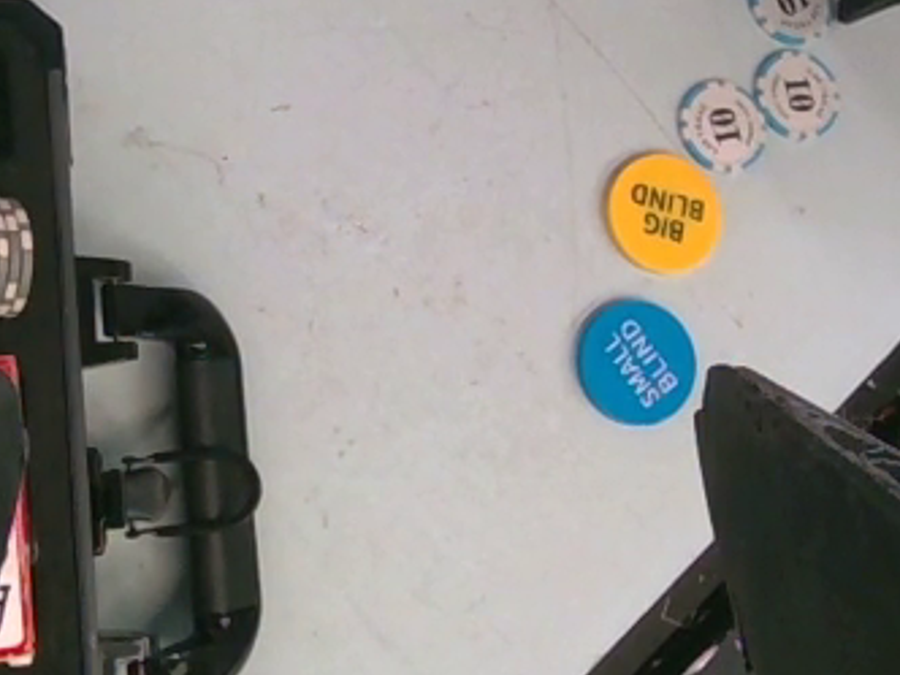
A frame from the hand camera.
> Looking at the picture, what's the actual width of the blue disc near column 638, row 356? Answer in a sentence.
The span of the blue disc near column 638, row 356 from edge to edge is 4.9 centimetres.
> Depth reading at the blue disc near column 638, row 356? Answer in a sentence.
From where the picture was taken, the blue disc near column 638, row 356 is about 46.7 centimetres away.
